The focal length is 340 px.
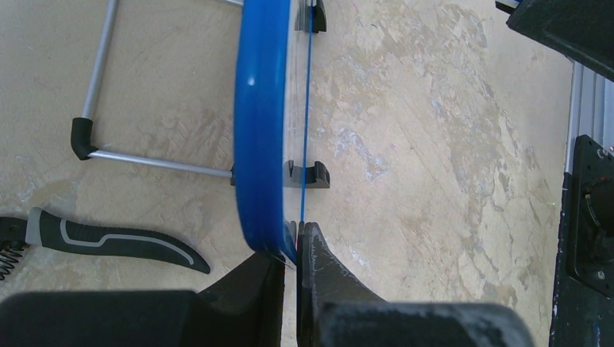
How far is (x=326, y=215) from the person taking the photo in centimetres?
27.4

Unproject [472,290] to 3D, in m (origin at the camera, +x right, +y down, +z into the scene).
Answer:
(0.154, 0.109, 0.311)

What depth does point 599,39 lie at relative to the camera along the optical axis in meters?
0.120

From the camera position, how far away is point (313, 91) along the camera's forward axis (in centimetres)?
30.1

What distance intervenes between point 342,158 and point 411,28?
190 millimetres

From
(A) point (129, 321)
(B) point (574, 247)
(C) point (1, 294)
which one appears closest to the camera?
(A) point (129, 321)

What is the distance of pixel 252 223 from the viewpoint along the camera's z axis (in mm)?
78

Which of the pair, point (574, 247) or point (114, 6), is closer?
point (114, 6)

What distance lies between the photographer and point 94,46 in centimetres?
23.9

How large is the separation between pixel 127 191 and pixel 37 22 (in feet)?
0.422

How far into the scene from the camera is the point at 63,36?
0.233m

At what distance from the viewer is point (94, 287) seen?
203 millimetres

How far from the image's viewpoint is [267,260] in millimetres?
98

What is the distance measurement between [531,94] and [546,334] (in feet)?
0.954

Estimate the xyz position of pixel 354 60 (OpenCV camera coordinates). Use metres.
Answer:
(0.047, -0.110, 0.330)

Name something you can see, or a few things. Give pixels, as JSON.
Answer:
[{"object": "wire stand", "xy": [97, 81]}]

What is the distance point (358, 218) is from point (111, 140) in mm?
191

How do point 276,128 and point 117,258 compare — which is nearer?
point 276,128
